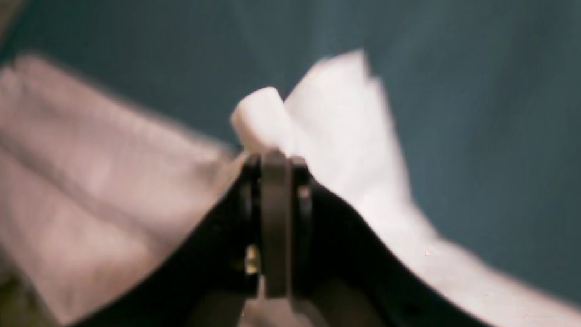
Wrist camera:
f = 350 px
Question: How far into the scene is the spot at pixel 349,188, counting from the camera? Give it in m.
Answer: 0.198 m.

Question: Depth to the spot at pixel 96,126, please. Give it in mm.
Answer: 314 mm.

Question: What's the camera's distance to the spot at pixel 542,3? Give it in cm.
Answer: 17.8 cm.

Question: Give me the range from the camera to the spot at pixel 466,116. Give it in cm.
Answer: 17.6 cm.

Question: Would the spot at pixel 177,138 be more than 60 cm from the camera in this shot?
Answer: No.

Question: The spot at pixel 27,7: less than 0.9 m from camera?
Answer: Yes.

